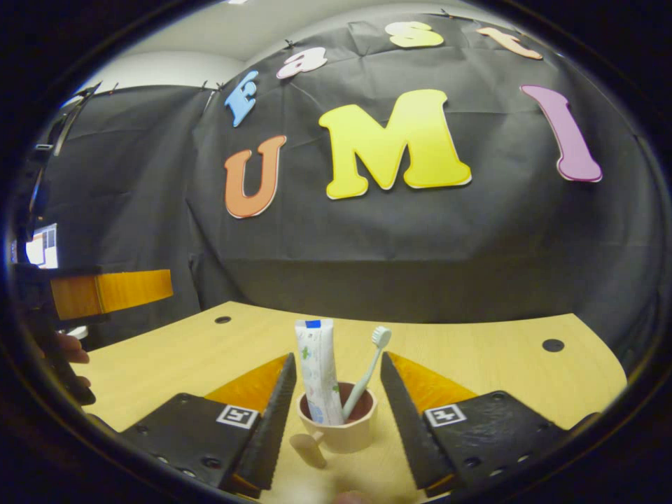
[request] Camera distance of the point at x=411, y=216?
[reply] about 0.470 m
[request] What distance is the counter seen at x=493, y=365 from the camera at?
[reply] about 0.255 m
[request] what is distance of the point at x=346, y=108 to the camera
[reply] about 0.515 m
